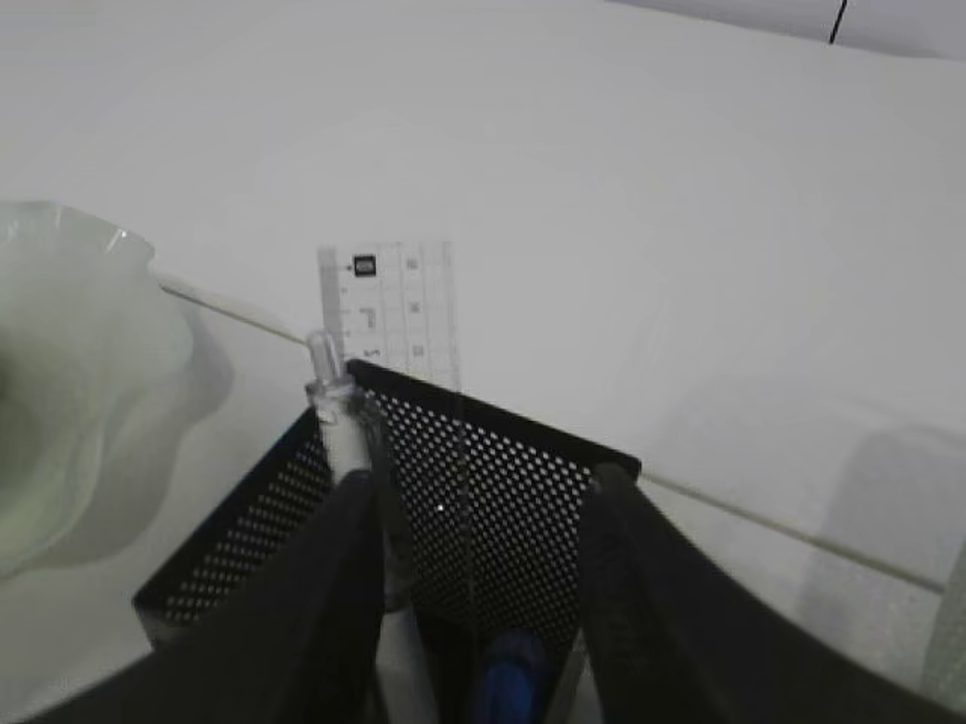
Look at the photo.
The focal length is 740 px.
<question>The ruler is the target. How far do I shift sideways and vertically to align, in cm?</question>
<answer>To face the ruler head-on, the hand should translate 1.9 cm left and 1.4 cm up.</answer>
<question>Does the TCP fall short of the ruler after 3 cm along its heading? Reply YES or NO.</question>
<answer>YES</answer>
